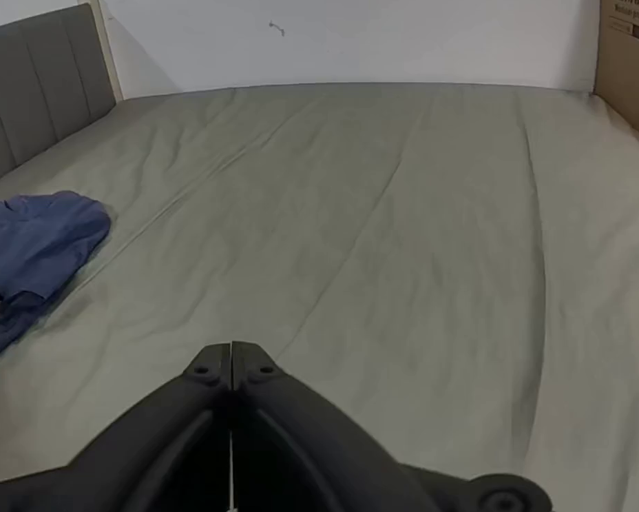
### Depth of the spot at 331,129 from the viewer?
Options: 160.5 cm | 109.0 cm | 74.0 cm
74.0 cm

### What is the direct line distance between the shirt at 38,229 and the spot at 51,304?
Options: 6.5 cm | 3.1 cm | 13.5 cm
13.5 cm

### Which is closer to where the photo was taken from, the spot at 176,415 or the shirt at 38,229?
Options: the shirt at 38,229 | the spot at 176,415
the spot at 176,415

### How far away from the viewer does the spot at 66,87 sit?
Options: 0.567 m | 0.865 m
0.865 m

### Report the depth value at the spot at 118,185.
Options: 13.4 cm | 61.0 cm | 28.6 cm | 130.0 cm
61.0 cm

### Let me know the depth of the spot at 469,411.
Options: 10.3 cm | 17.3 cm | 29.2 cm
29.2 cm

